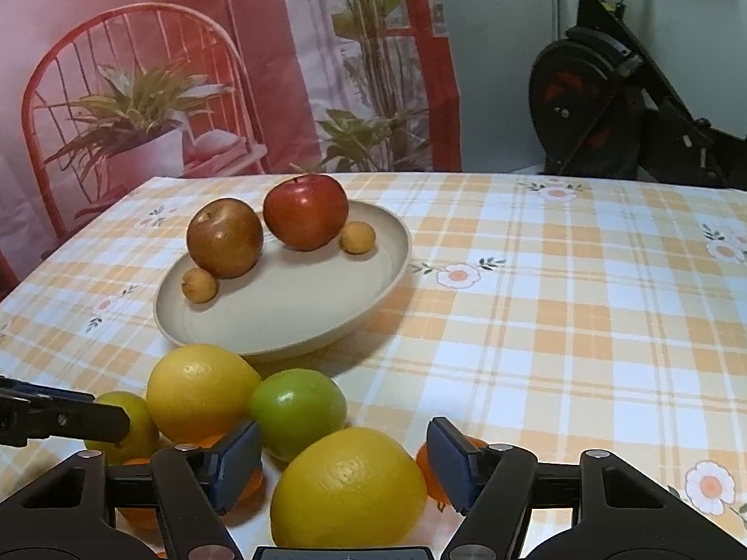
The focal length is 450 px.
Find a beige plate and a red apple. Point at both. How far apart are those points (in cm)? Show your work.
Beige plate: at (295, 302), depth ~ 31.8 cm
Red apple: at (305, 211), depth ~ 33.5 cm
Gap in the image plane ~ 7.1 cm
Depth gap = 33.5 - 31.8 = 1.7 cm
Total distance = sqrt(gap in the image plane**2 + depth gap**2) = sqrt(7.1**2 + 1.7**2) = 7.3 cm
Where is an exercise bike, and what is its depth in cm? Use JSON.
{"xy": [609, 114], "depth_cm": 97.2}
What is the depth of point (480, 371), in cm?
23.9
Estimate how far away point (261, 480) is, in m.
0.205
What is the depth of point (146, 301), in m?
0.373
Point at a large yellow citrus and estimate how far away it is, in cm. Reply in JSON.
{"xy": [355, 490], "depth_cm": 14.6}
